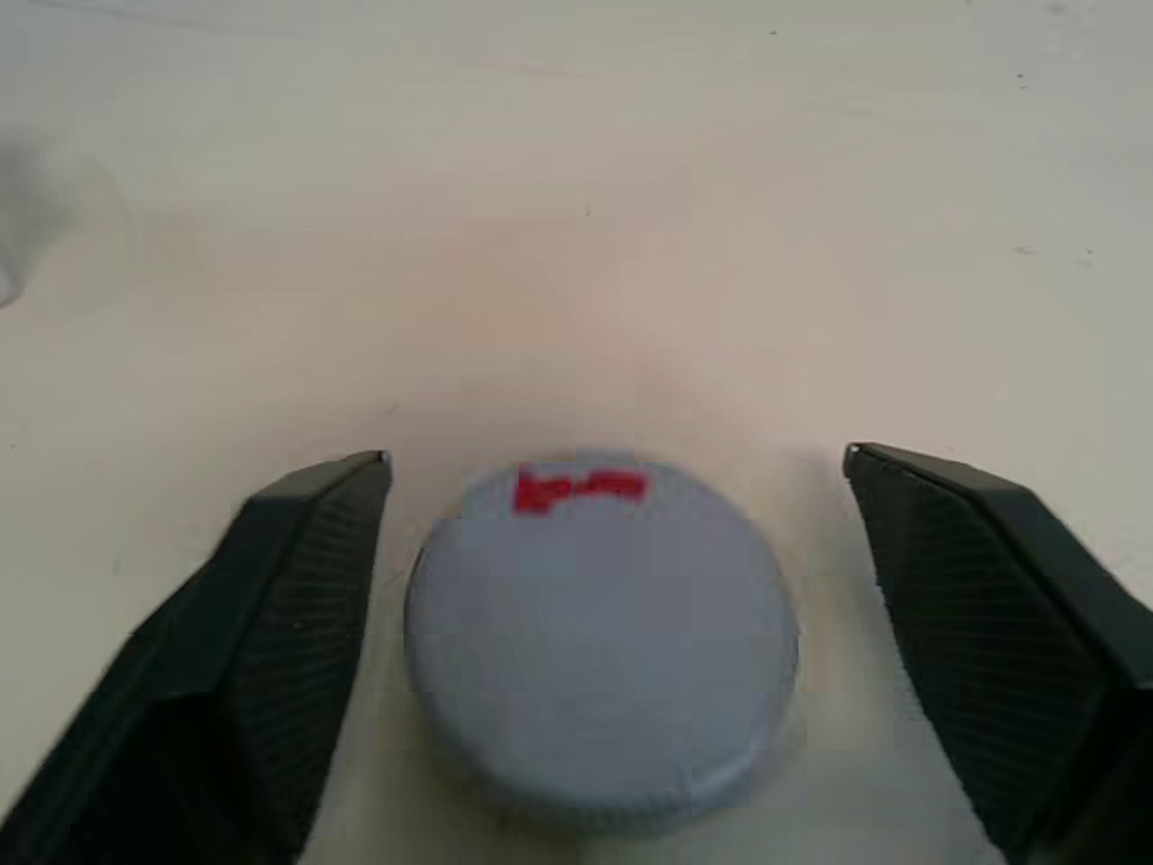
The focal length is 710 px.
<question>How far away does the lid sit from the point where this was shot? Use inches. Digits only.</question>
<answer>2.9</answer>
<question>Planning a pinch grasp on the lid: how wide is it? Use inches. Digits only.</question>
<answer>1.7</answer>
